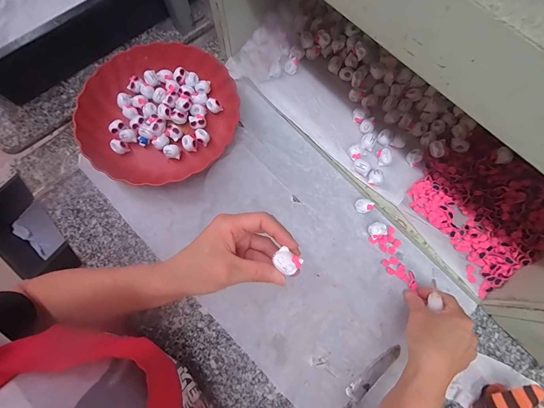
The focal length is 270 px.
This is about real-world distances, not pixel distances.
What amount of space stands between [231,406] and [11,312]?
0.898 feet

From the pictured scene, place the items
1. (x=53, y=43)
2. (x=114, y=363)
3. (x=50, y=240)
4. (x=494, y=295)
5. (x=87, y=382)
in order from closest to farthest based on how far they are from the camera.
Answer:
(x=87, y=382) → (x=114, y=363) → (x=494, y=295) → (x=53, y=43) → (x=50, y=240)

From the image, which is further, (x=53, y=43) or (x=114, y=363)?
(x=53, y=43)

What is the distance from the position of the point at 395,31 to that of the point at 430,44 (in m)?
0.029

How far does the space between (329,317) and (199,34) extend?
55.1 centimetres

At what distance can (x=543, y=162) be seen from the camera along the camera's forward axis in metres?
0.185

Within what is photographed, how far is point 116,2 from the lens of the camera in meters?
0.433

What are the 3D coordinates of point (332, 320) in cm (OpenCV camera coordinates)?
(8.5, 16.3, 37.9)

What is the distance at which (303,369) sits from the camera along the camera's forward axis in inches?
14.27

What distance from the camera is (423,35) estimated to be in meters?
0.193

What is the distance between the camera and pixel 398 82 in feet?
1.455

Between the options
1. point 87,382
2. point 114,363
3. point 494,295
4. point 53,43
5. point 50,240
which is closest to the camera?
point 87,382

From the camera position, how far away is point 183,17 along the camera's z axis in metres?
0.487

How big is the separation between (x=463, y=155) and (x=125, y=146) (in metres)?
0.533

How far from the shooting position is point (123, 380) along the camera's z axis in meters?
0.209

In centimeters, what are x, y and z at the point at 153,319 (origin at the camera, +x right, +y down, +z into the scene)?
(-16.5, 16.2, 37.8)

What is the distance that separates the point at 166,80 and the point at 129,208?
225 mm

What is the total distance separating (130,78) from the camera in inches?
18.06

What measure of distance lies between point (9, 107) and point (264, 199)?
0.463m

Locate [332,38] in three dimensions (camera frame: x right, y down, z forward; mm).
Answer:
(101, -275, 450)

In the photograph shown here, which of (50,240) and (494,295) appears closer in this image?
(494,295)

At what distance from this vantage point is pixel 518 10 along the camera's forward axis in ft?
0.516

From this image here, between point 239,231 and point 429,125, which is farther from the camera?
point 429,125
